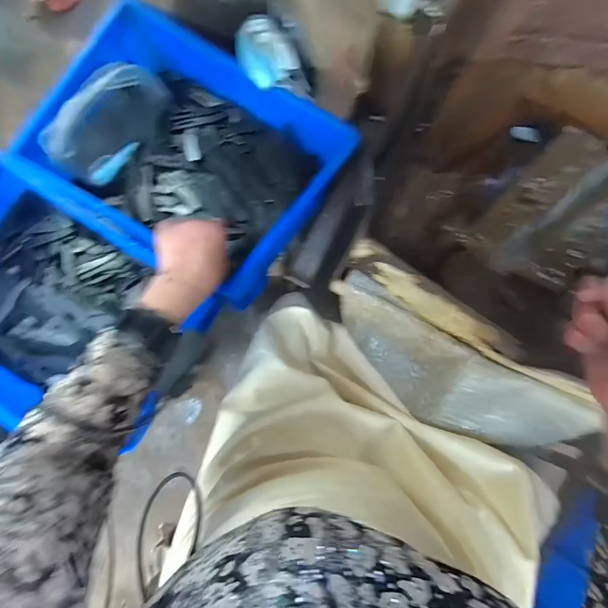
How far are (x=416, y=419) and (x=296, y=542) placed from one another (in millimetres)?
386

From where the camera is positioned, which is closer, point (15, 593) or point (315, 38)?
point (15, 593)

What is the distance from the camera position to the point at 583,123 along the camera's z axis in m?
0.41

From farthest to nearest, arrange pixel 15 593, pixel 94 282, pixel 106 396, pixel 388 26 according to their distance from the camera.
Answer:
pixel 94 282 > pixel 388 26 > pixel 106 396 > pixel 15 593

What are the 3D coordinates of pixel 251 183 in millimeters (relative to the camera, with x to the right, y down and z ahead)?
(-90, -197, 585)

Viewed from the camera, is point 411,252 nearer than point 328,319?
Yes

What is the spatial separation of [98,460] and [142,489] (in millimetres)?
1075

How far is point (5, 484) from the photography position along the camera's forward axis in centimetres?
21.0

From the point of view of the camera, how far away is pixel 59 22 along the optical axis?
144.1 centimetres

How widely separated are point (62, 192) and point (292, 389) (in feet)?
1.48

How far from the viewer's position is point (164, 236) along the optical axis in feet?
1.33

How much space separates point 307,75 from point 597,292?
0.43 m

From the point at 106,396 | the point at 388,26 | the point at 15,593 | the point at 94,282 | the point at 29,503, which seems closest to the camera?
the point at 15,593

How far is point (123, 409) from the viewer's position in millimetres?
296

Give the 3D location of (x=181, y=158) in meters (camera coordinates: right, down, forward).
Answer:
(-0.206, -0.239, 0.577)

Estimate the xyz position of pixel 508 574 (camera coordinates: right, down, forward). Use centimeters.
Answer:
(26.2, 35.3, 45.6)

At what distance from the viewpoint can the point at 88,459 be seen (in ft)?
0.88

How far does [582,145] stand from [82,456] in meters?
0.59

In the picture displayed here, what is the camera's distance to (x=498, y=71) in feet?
1.27

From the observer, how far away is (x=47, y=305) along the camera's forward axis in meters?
0.54

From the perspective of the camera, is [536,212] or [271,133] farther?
[271,133]

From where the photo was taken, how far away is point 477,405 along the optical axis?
520 mm

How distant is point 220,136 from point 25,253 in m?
0.38
